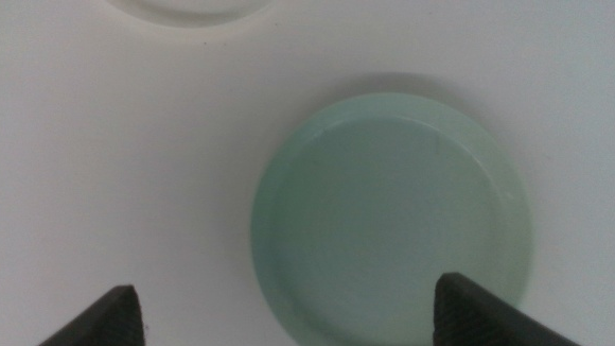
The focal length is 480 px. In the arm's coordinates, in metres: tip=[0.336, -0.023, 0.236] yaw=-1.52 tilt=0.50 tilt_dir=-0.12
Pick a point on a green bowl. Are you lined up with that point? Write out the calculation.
Green bowl: at (287, 289)
Going straight down, the gripper lands at: (259, 278)
Gap right in the image ≈ 0.019 m
Gap up in the image ≈ -0.008 m
Image right, in the arm's axes = (cos(yaw), sin(yaw)) = (cos(-1.52), sin(-1.52)) = (0.051, -0.999)
Image up, in the arm's axes = (-sin(yaw), cos(yaw)) = (0.999, 0.051)
Move = gap right * image right + gap up * image up = 0.019 * (0.051, -0.999) + (-0.008) * (0.999, 0.051) = (-0.007, -0.019) m
New position = tip + move = (0.336, -0.023) + (-0.007, -0.019) = (0.329, -0.042) m
Length of the move = sqrt((-0.007)^2 + (-0.019)^2) = 0.02025 m
Lined up (within 0.02 m)? 0.02025 >= 0.02, so no
